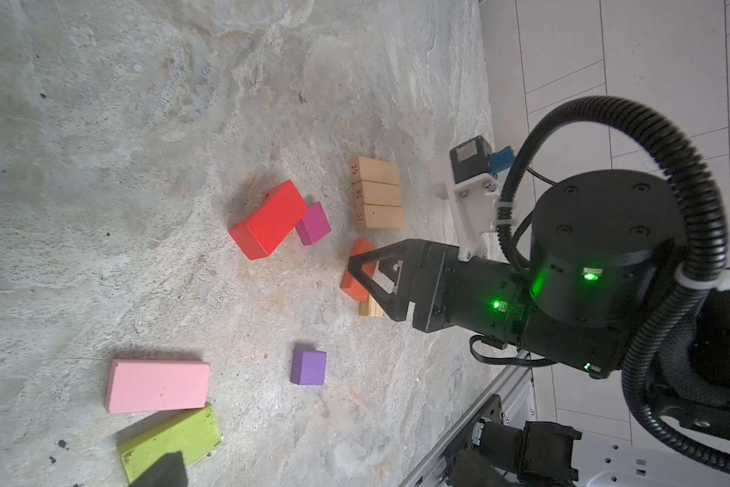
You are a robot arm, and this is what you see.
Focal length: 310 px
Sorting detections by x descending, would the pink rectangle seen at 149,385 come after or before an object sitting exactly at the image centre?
after
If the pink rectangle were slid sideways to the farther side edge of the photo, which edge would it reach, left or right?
right
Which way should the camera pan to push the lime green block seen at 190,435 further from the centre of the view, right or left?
right
